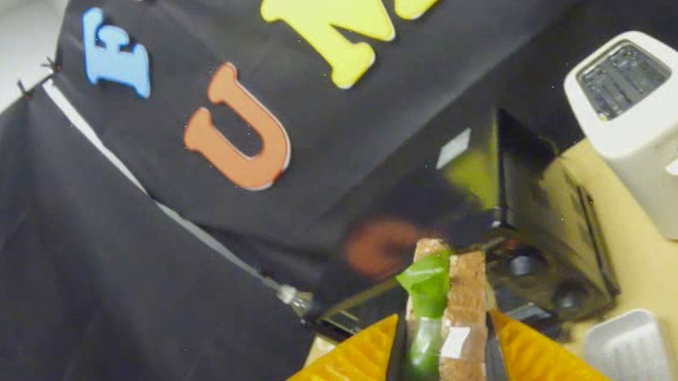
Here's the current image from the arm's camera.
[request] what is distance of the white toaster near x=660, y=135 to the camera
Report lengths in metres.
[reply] 0.200 metres
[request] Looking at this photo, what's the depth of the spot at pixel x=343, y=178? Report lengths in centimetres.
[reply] 88.5 centimetres
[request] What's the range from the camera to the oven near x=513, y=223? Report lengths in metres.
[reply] 0.257 metres
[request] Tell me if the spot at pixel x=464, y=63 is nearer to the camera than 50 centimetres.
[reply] no
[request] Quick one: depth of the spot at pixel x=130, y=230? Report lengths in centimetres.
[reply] 98.4 centimetres
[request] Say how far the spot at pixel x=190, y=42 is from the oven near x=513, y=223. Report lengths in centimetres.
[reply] 87.7 centimetres
